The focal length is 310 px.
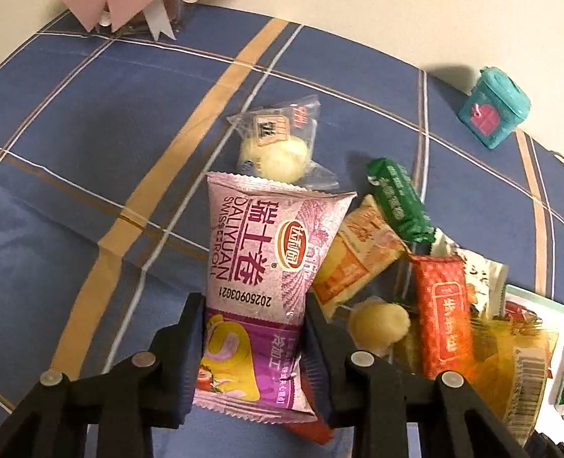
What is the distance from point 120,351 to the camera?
7.33 inches

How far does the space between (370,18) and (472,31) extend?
15.7 centimetres

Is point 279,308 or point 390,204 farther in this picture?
point 390,204

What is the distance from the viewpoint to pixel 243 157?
0.765 ft

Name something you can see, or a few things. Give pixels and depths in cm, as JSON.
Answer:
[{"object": "desk", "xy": [58, 158], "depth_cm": 24.0}, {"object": "pink roll pack", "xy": [264, 259], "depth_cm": 10.7}]

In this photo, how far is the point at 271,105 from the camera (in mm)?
304

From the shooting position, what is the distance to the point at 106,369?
0.585 ft

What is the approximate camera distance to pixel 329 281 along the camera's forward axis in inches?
8.04

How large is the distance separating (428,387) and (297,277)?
58 mm

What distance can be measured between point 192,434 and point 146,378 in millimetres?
147

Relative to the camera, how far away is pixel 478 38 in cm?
31.8

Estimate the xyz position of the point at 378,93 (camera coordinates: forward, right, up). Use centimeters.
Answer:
(34.4, 12.3, 16.5)

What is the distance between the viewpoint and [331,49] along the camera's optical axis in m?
0.37

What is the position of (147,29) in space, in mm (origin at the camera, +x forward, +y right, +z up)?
(339, -182, 282)

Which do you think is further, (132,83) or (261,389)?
(132,83)

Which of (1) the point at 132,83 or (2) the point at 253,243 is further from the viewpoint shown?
(1) the point at 132,83

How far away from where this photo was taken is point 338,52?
37.2cm

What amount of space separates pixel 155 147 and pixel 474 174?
1.162 ft
